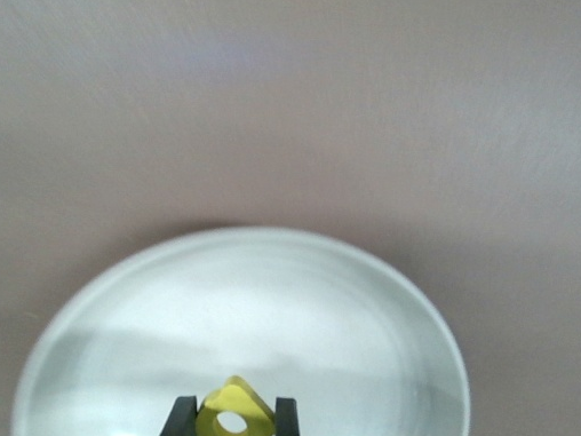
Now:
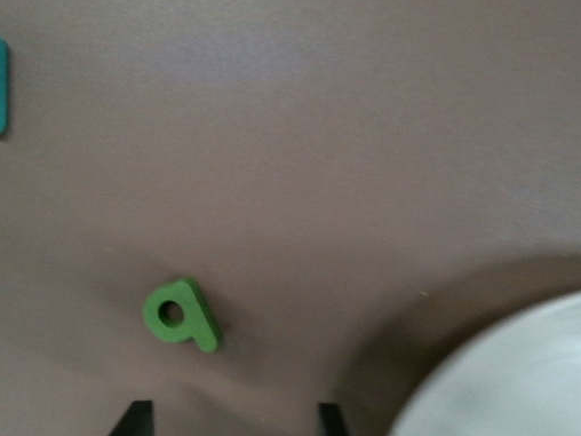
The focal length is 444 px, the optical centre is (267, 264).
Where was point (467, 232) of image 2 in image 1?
[41, 256]
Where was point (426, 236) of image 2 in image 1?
[8, 272]
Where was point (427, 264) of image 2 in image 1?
[24, 295]
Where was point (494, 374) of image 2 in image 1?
[129, 366]
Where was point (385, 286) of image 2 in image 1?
[1, 325]
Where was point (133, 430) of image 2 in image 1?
on the gripper
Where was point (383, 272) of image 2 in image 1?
out of view
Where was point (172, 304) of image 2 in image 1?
out of view
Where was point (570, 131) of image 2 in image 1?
[77, 139]
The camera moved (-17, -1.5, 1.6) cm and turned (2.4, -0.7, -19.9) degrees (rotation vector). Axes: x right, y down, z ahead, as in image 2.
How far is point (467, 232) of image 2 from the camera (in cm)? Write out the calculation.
Match in image 1: (41, 256)
Lens distortion: small
Without the rotation = (41, 256) rotated by (-2.4, 0.7, 19.9) degrees = (61, 199)
Parallax in x = 61 - 467 = -406 px
Pixels from centre = 61 - 267 = -206 px
Depth = (focal length × move right - pixels from centre × move ahead) / parallax = (444 × (-17) - (-206) × 1.6) / (-406) = (-7548 - (-329.6)) / (-406) = -7218.4 / (-406) = 17.8 cm
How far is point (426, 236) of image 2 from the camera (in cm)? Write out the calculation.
Match in image 1: (8, 272)
Lens distortion: small
Without the rotation = (8, 272) rotated by (-2.4, 0.7, 19.9) degrees = (25, 203)
Parallax in x = 25 - 426 = -401 px
Pixels from centre = 25 - 267 = -242 px
Depth = (focal length × move right - pixels from centre × move ahead) / parallax = (444 × (-17) - (-242) × 1.6) / (-401) = (-7548 - (-387.2)) / (-401) = -7160.8 / (-401) = 17.9 cm
